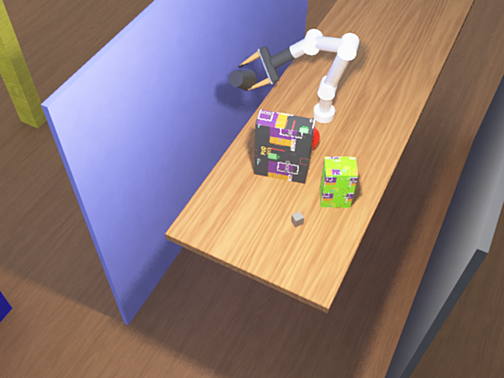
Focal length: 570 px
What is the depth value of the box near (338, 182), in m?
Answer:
1.57 meters
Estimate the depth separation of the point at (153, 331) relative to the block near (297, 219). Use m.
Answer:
0.74 meters
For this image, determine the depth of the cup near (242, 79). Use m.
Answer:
1.83 meters
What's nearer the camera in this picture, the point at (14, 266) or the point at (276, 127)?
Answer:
the point at (276, 127)
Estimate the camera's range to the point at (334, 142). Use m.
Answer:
1.83 meters
